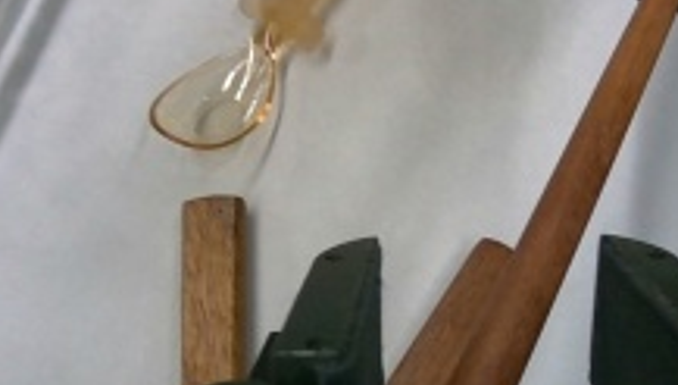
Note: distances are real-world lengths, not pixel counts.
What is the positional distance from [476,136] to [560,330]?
61 mm

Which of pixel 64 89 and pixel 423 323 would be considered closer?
pixel 423 323

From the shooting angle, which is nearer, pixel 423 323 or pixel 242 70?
pixel 423 323

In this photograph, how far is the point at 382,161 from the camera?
195 millimetres

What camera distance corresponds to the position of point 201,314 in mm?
171

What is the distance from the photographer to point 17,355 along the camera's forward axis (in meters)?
0.182

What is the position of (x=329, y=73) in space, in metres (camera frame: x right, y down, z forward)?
(-0.002, -0.035, 0.209)

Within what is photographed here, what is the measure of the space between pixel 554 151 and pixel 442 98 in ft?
0.121

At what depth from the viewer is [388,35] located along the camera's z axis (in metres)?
0.213

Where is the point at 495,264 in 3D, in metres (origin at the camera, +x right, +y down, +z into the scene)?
(0.040, 0.018, 0.168)

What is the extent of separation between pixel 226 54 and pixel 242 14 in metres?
0.016

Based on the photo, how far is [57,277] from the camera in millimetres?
190

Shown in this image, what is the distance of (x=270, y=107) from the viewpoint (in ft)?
0.674

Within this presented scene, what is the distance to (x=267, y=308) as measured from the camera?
180 mm

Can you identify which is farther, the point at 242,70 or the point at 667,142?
the point at 242,70

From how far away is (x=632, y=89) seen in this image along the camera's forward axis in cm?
11.5

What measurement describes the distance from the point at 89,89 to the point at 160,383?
92mm

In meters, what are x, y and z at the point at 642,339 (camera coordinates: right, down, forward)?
(0.037, 0.018, 0.079)

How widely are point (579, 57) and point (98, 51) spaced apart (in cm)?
14.6

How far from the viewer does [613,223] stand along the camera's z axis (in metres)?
0.180

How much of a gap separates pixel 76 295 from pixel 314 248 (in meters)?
0.063
